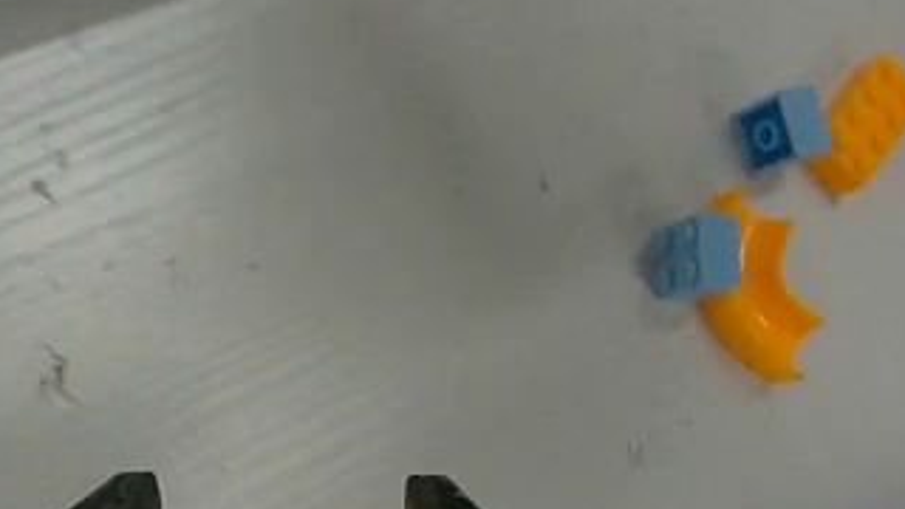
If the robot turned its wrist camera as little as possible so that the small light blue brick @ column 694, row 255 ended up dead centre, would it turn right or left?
right
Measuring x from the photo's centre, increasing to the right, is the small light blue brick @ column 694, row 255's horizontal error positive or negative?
positive
